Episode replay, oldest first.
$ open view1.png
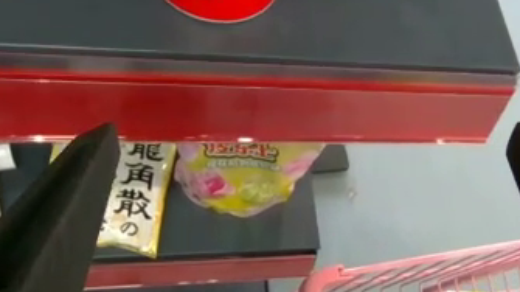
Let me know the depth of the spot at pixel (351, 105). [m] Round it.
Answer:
0.26 meters
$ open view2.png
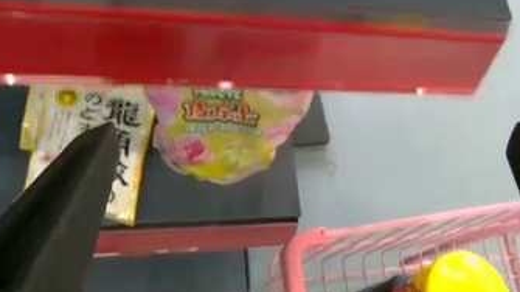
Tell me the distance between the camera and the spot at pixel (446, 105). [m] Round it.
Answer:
1.45 meters
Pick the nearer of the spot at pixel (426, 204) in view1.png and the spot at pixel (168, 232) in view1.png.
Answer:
the spot at pixel (168, 232) in view1.png
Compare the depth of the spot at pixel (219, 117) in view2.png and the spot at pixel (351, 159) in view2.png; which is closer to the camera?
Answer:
the spot at pixel (219, 117) in view2.png
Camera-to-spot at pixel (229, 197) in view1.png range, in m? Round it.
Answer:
0.61 meters
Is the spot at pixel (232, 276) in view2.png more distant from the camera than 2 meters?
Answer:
nope
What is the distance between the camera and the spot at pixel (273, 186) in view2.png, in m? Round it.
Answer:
0.64 meters
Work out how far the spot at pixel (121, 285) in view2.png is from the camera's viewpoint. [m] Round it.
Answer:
0.92 meters
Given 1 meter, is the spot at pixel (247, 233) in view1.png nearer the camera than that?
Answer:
yep
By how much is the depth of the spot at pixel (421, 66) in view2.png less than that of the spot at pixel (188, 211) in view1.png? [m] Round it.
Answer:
0.36 meters
